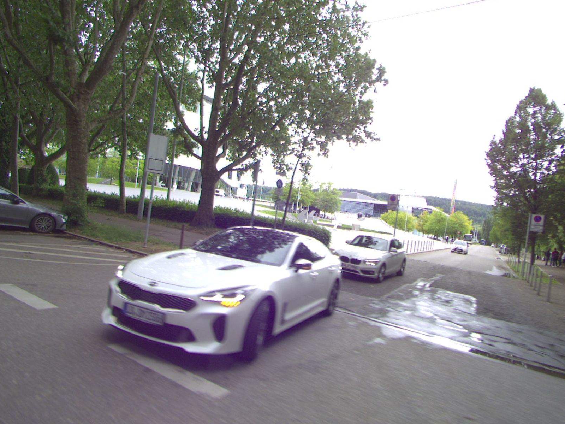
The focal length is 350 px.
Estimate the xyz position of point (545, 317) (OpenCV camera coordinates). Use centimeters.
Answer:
(687, 265, 860)

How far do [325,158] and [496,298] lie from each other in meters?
11.3

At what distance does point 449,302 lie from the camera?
356 inches

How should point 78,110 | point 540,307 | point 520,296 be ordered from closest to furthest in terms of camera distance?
point 540,307 → point 520,296 → point 78,110

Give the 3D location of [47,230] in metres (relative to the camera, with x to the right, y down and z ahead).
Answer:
(-8.10, 0.62, 12.65)

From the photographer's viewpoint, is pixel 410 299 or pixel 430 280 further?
pixel 430 280

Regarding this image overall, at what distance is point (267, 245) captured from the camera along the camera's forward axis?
717 cm

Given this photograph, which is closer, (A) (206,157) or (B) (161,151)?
(B) (161,151)

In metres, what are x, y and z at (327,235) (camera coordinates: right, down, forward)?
(2.55, 1.26, 19.53)

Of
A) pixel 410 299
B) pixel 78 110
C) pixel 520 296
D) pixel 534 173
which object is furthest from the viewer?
pixel 534 173

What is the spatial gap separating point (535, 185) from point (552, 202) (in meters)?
1.33

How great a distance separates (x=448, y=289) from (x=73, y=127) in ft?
50.5

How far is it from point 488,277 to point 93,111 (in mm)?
38165

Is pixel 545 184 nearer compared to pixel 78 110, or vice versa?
pixel 78 110

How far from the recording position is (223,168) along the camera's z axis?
21.2 meters

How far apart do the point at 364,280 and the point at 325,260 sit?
5373 mm

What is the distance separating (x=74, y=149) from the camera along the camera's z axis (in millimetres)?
14555

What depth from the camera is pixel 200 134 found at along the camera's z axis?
81.8 feet

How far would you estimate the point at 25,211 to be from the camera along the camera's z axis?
12148mm

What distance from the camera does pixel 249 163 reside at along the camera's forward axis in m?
21.9

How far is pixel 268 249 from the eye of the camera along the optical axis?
702 centimetres

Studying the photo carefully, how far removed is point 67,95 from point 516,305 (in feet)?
56.1

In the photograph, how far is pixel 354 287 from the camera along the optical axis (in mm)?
9691
